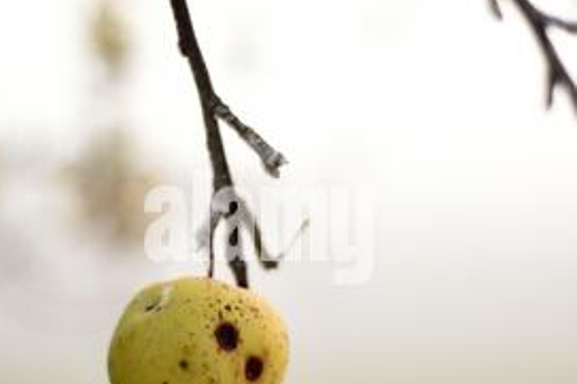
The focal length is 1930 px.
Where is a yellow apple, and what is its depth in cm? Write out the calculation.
Location: (196, 355)
Edge pixels: (111, 376), (287, 336)
Span in the image = sqrt((287 - 111)^2 + (376 - 336)^2) = 180 px
Real span: about 6.4 cm
Depth = focal length * real span / span in the image = 1930 * 6.4 / 180 = 68.6 cm
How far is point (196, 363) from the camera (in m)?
0.680
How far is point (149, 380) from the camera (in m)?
0.681
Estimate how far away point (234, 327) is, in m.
0.685
